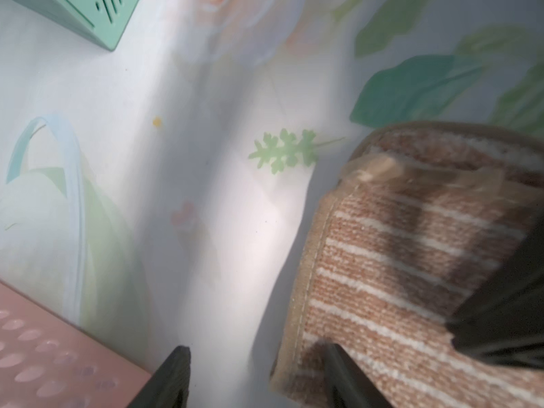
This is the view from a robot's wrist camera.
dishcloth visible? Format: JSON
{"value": true}
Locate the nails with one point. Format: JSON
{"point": null}
